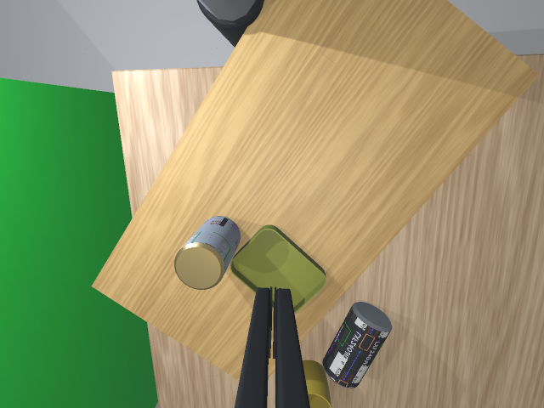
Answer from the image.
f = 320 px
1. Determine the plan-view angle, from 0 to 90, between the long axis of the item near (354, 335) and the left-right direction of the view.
About 68 degrees.
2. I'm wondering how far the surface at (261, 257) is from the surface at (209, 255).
About 141 millimeters.
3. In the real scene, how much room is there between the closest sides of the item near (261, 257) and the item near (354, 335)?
About 53 millimeters.
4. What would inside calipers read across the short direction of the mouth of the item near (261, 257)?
About 99 millimeters.
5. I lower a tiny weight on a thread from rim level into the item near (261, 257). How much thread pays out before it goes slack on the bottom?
About 17 millimeters.
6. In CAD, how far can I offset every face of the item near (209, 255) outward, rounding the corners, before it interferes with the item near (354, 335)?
About 203 millimeters.
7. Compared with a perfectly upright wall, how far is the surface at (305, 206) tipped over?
About 90 degrees.
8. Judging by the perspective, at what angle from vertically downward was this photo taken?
About 16 degrees.
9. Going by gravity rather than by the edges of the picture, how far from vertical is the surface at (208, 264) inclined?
About 90 degrees.
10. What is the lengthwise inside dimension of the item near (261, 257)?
About 133 millimeters.
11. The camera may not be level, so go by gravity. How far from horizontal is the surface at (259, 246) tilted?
About 0 degrees.
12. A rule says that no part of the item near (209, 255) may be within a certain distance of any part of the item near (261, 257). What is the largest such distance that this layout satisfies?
About 6 millimeters.
